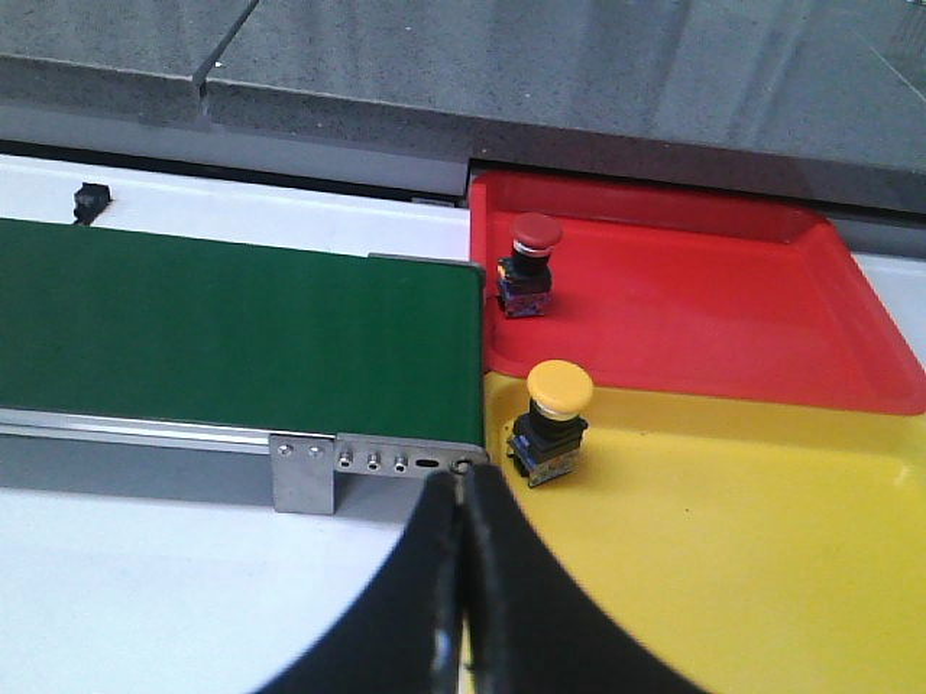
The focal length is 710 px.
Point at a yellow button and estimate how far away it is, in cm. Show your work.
Position in the image: (560, 386)
Edges: (536, 364), (580, 408)
Apparent size = √((580 − 536)² + (408 − 364)²) = 62 px
Real size ≈ 3.6 cm
Depth = focal length × real size ÷ apparent size = 710 × 3.6 ÷ 62 = 41.2 cm
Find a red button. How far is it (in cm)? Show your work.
Position in the image: (538, 232)
Edges: (511, 231), (562, 231)
Apparent size = 562 − 511 = 51 px
Real size ≈ 3.6 cm
Depth = focal length × real size ÷ apparent size = 710 × 3.6 ÷ 51 = 50.1 cm
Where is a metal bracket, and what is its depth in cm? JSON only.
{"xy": [307, 461], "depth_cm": 37.3}
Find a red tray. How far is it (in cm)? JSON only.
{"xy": [689, 292], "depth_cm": 59.1}
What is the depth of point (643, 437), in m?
0.472
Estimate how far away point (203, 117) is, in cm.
59.1
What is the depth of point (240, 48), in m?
0.616
